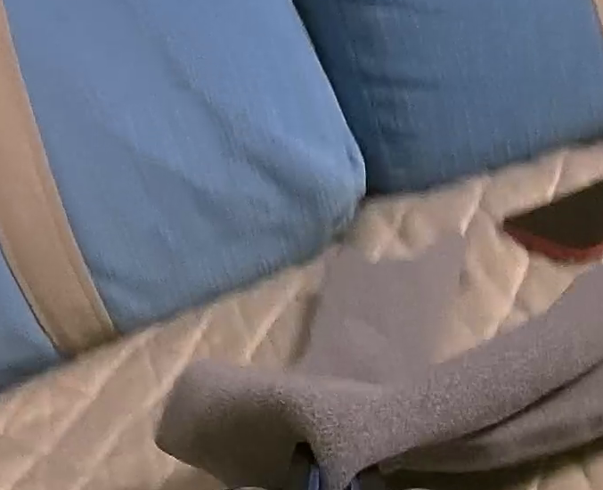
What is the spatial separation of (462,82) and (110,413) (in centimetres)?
27.9

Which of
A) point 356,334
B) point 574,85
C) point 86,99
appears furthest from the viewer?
point 574,85

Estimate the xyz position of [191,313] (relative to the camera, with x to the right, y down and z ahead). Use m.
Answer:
(-0.065, 0.040, 0.392)

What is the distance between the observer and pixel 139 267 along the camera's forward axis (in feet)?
1.218

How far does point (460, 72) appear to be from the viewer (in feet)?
1.266

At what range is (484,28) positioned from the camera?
0.379 m

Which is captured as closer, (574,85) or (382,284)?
(382,284)

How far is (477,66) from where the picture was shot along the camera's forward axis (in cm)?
38.6

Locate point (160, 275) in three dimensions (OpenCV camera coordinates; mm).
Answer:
(-81, 17, 377)

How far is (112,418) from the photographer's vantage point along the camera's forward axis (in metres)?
0.336

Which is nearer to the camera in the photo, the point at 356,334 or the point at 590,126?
the point at 356,334

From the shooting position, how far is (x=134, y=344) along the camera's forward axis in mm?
383

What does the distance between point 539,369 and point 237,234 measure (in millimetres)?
236

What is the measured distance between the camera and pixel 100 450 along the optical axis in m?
0.317

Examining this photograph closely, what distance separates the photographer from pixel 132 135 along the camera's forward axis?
0.352 metres

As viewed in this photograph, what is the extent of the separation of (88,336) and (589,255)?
0.286 meters

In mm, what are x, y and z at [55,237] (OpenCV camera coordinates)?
(-136, -6, 352)

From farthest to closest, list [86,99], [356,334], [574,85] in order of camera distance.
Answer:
[574,85]
[86,99]
[356,334]

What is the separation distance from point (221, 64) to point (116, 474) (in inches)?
8.84

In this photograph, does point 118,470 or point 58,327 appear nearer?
point 118,470

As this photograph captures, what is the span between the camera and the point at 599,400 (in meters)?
0.182

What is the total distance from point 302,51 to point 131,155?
0.118 meters

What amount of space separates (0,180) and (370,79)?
22.2 cm
